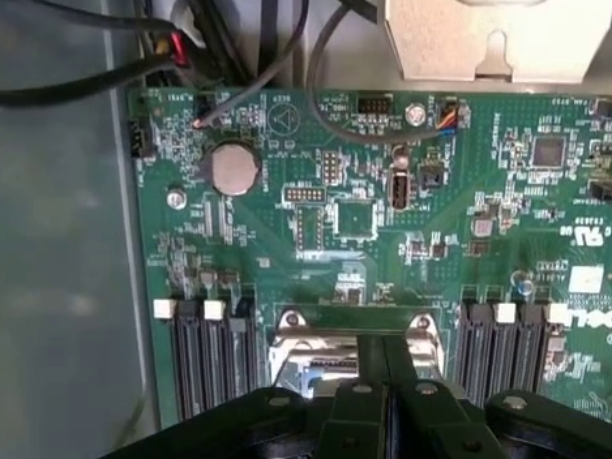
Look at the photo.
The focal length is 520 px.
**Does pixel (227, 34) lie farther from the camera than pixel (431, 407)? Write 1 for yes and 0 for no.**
1

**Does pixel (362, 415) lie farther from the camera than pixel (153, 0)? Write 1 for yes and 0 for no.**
0

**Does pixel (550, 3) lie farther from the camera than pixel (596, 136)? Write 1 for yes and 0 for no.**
0

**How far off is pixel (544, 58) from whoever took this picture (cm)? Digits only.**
10.4

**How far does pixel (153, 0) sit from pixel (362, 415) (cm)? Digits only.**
17.6

